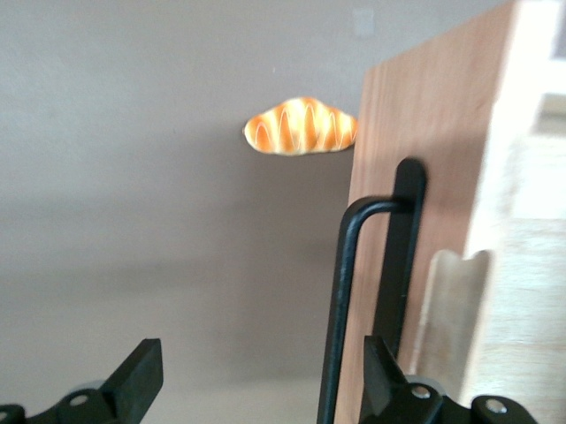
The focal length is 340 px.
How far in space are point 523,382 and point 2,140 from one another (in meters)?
0.560

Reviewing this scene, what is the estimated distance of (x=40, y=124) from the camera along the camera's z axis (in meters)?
0.373

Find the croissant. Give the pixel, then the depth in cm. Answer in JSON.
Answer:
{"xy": [301, 126], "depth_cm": 37.7}

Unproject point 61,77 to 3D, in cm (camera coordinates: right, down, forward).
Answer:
(-24.0, -15.0, 36.5)

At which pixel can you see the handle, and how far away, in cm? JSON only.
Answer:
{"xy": [340, 300], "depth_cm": 17.9}

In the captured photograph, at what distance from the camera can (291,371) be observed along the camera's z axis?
48.9 centimetres

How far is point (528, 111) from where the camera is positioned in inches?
4.74

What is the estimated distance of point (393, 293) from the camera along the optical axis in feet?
0.584

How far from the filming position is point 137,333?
444 millimetres

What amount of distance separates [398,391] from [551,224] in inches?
8.69

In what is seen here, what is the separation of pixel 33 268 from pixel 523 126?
1.606ft

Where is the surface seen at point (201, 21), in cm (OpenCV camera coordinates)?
(-9.2, -21.3, 37.1)

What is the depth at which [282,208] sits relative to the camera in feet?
1.418

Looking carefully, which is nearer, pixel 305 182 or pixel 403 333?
pixel 403 333

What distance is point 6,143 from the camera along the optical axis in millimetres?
372

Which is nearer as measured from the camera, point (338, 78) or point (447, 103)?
point (447, 103)

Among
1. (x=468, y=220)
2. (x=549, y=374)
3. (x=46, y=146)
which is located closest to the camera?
(x=468, y=220)

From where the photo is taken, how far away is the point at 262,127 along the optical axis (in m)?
0.378

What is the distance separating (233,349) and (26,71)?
0.406m
